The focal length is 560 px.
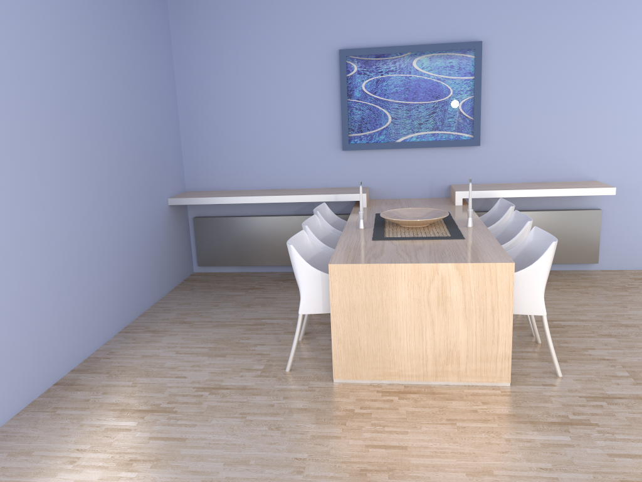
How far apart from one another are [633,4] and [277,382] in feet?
14.0

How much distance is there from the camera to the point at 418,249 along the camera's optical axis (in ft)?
11.0

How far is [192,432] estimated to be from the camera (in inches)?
110

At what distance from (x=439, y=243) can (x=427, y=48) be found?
7.39ft

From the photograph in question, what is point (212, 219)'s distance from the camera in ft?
18.1

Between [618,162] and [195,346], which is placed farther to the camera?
[618,162]

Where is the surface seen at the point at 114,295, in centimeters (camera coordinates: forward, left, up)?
(413, 153, -41)

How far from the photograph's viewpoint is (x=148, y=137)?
474cm

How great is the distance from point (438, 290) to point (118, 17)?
3.18 meters

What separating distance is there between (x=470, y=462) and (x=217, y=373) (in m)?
1.64

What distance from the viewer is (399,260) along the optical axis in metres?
3.12

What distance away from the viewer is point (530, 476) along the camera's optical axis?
2362 mm

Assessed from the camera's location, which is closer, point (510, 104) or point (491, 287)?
point (491, 287)

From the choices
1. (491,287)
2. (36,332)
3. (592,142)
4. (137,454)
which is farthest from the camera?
(592,142)

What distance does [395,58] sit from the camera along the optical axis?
16.3 ft

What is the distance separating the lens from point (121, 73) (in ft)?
14.1

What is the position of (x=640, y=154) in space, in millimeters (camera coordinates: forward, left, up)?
(4941, -2839, 772)

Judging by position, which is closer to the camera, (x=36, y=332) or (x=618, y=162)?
(x=36, y=332)

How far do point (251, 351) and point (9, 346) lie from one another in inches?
56.4

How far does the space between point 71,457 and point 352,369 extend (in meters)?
1.52

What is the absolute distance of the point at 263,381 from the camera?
130 inches

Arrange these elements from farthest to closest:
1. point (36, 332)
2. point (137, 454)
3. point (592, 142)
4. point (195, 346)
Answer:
point (592, 142)
point (195, 346)
point (36, 332)
point (137, 454)

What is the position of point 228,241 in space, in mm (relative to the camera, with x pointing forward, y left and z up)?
(5545, 922, -9)
